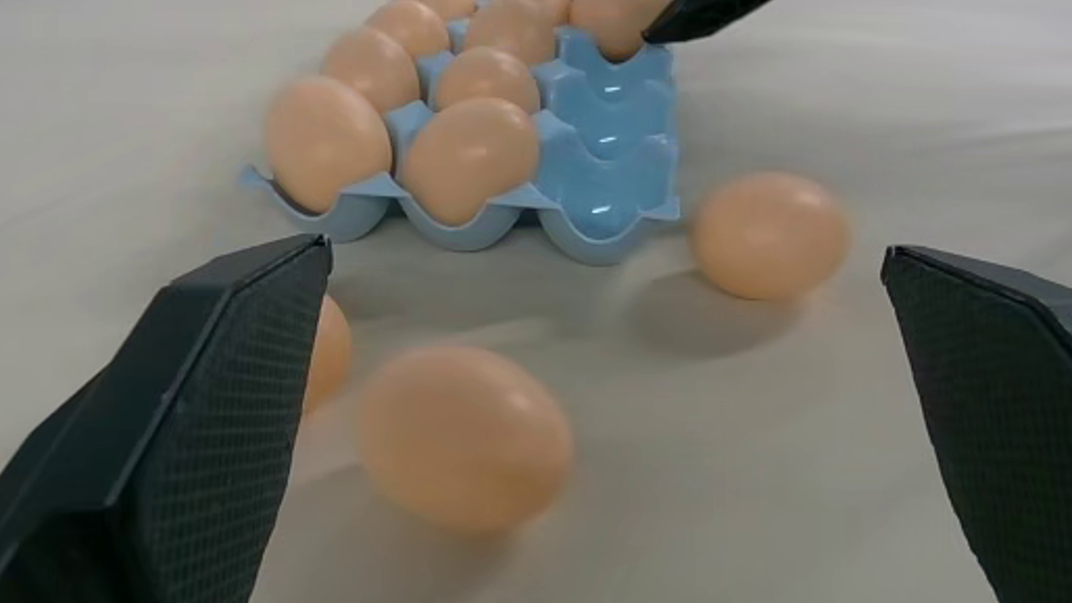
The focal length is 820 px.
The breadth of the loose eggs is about 1.8 inches.
